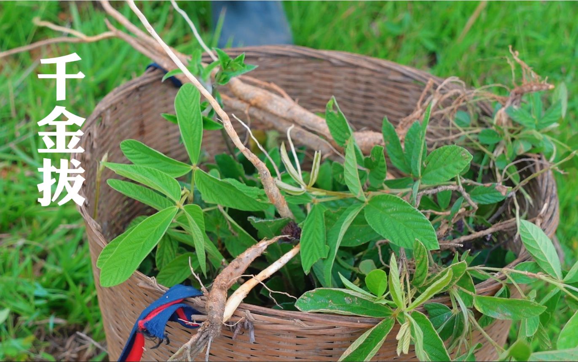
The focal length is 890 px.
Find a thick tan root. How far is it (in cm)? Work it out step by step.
Pixel: (220, 301)
Opposite edges: (181, 360), (277, 236)
Apparent size = √((277 - 181)² + (360 - 236)²) = 157 px
Real size ≈ 11.5 cm
Distance = focal length × real size / apparent size = 890 × 11.5 / 157 = 65.2 cm
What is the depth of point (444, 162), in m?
0.72
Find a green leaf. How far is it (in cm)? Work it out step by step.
Pixel: (341, 303)
Opposite edges: (297, 299), (392, 311)
Apparent size = √((392 - 297)² + (311 - 299)²) = 96 px
Real size ≈ 7.1 cm
Distance = focal length × real size / apparent size = 890 × 7.1 / 96 = 65.8 cm
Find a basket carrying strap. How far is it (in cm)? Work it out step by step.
Pixel: (160, 320)
Opposite edges: (118, 359), (195, 288)
Apparent size = √((195 - 118)² + (359 - 288)²) = 105 px
Real size ≈ 7.9 cm
Distance = focal length × real size / apparent size = 890 × 7.9 / 105 = 67.0 cm
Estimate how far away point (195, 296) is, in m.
0.68
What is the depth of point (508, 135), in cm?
86.1
